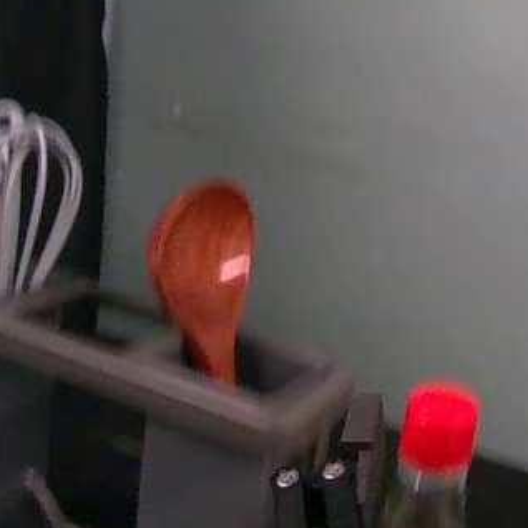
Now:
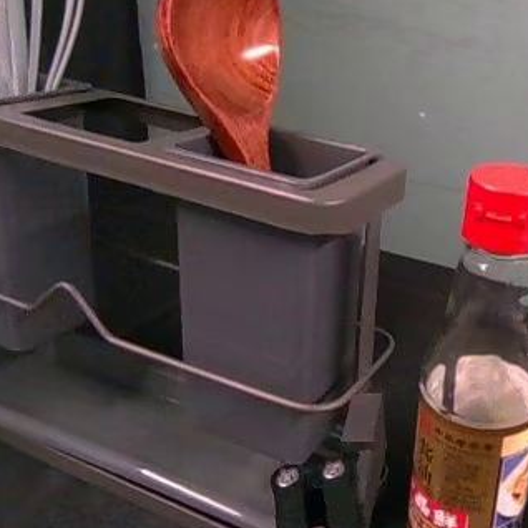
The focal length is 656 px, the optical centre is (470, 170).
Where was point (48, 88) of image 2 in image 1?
[35, 285]
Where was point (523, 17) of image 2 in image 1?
[473, 168]
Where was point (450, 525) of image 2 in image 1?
out of view
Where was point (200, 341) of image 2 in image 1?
out of view
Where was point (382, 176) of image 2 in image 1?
[334, 391]
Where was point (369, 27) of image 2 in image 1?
[328, 169]
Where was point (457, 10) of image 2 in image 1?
[412, 159]
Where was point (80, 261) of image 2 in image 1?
[41, 441]
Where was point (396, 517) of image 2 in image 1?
out of view
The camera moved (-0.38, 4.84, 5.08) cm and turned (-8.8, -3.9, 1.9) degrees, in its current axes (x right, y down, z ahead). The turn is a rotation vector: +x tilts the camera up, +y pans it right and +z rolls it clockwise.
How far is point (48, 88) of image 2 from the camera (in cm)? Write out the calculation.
Match in image 1: (35, 285)
Lens distortion: too large to triangulate
Depth ~ 28.1 cm
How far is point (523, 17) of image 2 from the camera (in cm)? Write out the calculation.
Match in image 1: (473, 168)
Lens distortion: small
Without the rotation = (473, 168) rotated by (8.8, 3.9, -1.9) degrees = (516, 65)
Disparity in y = 65 - 17 = 48 px
Pixels from centre = 65 - 170 = -105 px
Depth = (focal length * move down - pixels from centre * move ahead) / disparity = (656 * 4.84 - (-105) * 5.08) / 48 = (3175.04 - (-533.4)) / 48 = 3708.44 / 48 = 77.3 cm
